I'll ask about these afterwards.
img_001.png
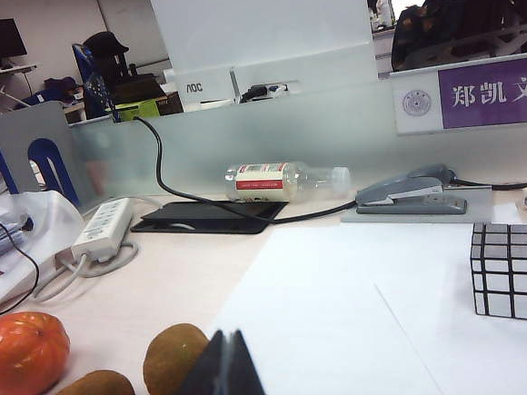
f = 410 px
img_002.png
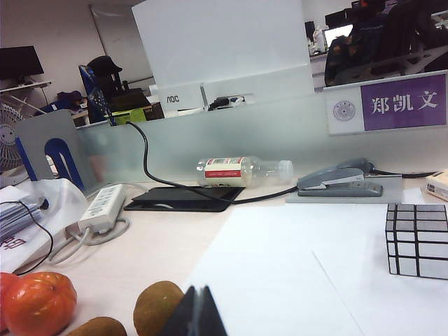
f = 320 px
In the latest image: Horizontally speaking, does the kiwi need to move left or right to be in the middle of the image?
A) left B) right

B

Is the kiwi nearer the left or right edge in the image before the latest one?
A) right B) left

B

